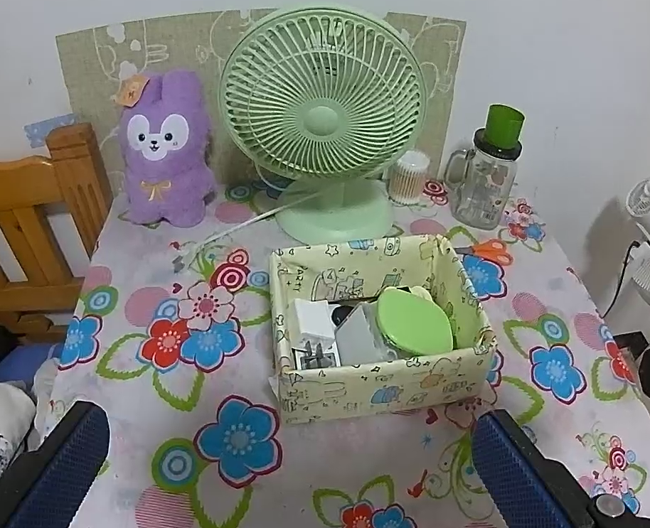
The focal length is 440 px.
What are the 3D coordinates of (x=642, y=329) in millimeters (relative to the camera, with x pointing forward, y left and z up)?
(1307, -1197, -227)

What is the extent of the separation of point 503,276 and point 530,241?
0.11 meters

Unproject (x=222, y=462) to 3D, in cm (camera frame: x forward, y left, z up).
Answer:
(37.3, 9.4, -18.7)

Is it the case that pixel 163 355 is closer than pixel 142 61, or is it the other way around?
pixel 163 355

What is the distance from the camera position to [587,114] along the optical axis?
0.68 m

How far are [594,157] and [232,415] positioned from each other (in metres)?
0.82

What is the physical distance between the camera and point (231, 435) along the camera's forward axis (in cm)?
39.3

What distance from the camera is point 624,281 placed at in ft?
2.57

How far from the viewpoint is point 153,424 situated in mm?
393

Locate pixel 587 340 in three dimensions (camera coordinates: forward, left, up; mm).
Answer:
(498, -350, -97)

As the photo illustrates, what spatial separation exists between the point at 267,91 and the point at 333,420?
329 millimetres

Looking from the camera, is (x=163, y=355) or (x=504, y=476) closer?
(x=504, y=476)

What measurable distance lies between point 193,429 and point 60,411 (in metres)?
0.15

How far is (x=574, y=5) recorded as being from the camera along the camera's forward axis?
53.5 centimetres

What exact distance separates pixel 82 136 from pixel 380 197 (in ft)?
1.49

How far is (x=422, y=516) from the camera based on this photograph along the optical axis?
13.55 inches

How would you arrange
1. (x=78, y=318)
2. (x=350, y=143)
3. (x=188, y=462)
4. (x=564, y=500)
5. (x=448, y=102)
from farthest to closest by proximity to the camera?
1. (x=448, y=102)
2. (x=78, y=318)
3. (x=350, y=143)
4. (x=188, y=462)
5. (x=564, y=500)

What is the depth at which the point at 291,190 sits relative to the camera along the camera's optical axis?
649mm

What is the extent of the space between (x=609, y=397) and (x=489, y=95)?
48.9cm

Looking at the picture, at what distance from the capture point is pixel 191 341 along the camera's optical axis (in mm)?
471

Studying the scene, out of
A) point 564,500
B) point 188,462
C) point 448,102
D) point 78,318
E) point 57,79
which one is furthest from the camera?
point 448,102

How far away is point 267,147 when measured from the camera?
45.3cm

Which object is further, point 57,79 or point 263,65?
point 57,79
